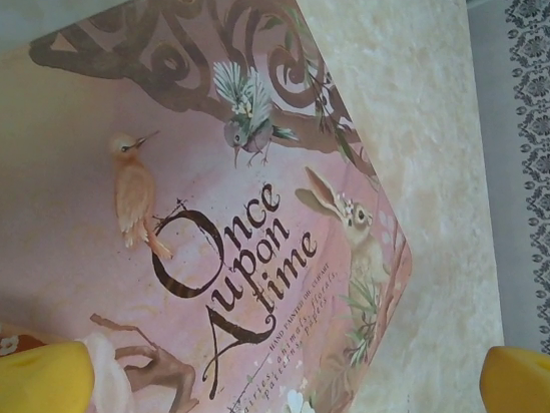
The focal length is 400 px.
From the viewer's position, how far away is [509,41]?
0.619 m

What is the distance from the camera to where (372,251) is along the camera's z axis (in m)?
0.193

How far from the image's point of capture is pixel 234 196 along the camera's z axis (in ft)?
0.463

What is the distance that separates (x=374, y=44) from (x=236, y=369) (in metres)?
0.351

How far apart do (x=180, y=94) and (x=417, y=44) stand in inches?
16.08

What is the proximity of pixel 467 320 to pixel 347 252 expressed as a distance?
41.6cm

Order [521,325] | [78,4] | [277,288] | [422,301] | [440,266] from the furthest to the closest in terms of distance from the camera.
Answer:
[521,325] > [440,266] > [422,301] > [78,4] > [277,288]

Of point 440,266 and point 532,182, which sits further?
point 532,182

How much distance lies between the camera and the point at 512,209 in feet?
2.099

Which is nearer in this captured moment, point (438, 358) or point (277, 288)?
point (277, 288)

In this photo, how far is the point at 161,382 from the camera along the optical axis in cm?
11.2

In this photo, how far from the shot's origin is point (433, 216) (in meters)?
0.454

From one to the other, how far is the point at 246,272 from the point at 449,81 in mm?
490

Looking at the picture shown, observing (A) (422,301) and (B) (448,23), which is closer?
(A) (422,301)

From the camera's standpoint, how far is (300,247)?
0.520 ft

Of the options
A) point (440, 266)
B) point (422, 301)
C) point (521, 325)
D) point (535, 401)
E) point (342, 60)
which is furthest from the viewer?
point (521, 325)

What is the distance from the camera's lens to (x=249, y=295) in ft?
0.455

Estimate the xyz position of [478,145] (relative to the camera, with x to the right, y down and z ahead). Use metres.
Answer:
(0.306, -0.091, 0.587)

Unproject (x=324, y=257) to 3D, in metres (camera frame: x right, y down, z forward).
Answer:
(0.021, 0.022, 0.167)

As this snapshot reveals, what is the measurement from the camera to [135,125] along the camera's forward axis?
123 millimetres

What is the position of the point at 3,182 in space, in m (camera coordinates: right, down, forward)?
(-0.068, -0.006, 0.099)

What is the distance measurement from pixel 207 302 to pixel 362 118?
279mm

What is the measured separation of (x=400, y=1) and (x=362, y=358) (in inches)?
15.93
